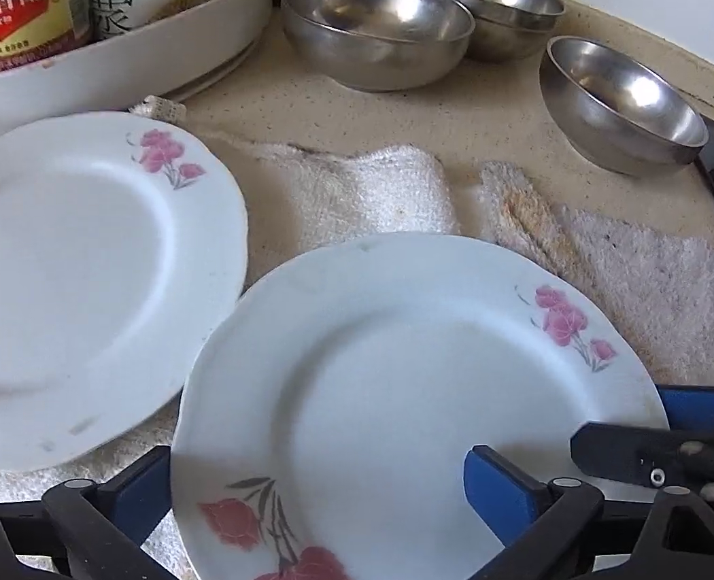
From the lens, the point at [544, 157] is about 282mm away.
Of the point at [128, 379] and the point at [656, 215], the camera is farther from the point at [656, 215].
Straight-line distance, the point at [298, 400] to the point at [185, 578]: 66mm.
The picture puts the point at [710, 201] at a depth of 299mm.
As the crow flies, the point at [656, 215] to the point at [128, 379] is 295mm.
The z-distance from the camera to the point at [355, 117] is 276mm.
